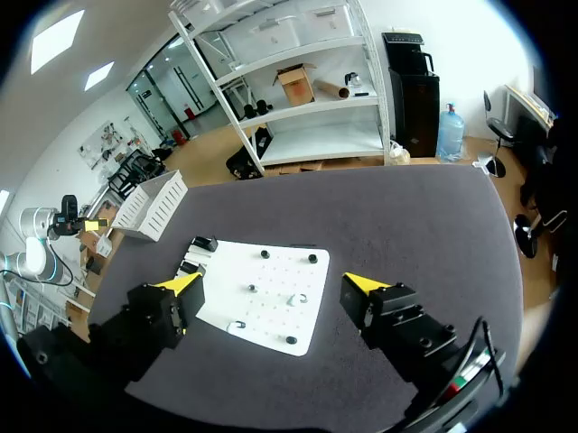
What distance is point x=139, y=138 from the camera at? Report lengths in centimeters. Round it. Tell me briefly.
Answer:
347cm from the camera.
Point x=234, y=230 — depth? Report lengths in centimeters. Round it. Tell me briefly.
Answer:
About 39cm.
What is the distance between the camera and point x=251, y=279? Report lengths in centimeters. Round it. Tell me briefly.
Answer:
29cm.
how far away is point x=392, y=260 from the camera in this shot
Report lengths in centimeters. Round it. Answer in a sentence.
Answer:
I'd estimate 23cm.
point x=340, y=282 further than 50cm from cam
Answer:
No.
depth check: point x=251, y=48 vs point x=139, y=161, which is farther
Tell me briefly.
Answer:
Probably point x=139, y=161.
